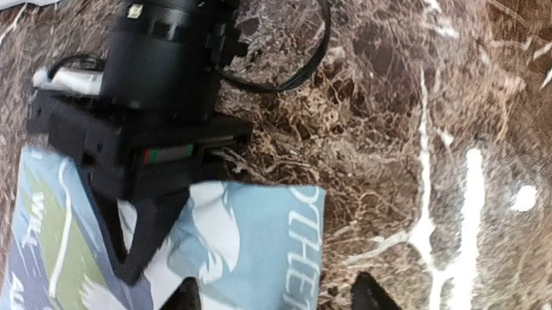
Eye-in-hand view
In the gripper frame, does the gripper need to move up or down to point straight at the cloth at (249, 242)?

It's down in the gripper's frame.

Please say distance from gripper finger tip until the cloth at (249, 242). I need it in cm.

The gap is 5.1cm.

